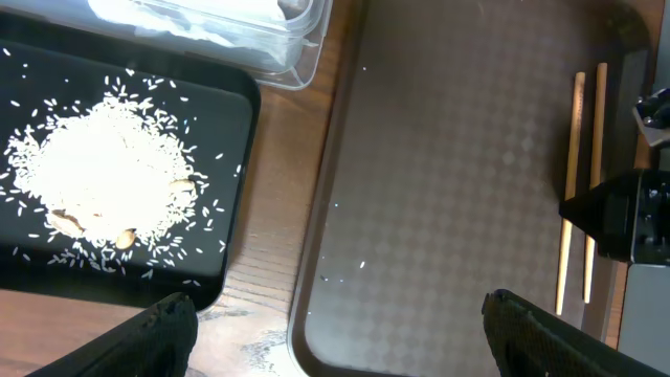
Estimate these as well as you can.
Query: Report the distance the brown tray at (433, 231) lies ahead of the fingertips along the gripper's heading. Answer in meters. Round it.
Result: 0.20 m
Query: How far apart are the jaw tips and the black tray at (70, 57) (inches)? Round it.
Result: 12 in
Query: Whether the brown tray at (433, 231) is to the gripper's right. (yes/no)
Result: Yes
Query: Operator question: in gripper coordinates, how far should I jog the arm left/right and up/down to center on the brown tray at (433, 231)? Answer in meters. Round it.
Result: Right by 0.09 m / down by 0.10 m
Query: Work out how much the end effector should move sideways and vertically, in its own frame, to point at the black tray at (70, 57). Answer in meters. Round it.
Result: Left by 0.22 m / up by 0.05 m
